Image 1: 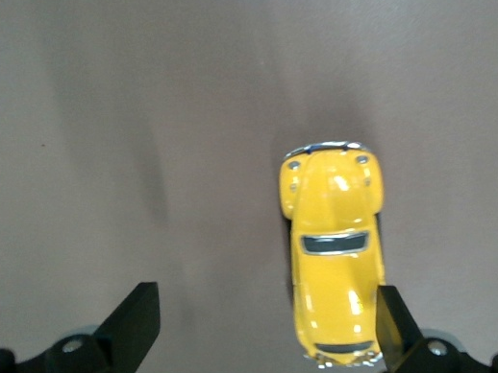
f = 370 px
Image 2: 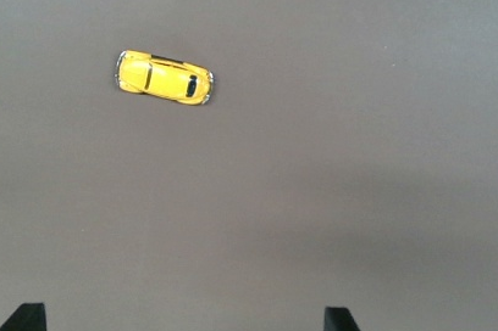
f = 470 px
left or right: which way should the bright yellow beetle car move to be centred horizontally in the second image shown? Right.
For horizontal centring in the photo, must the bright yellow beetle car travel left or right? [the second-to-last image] Left.
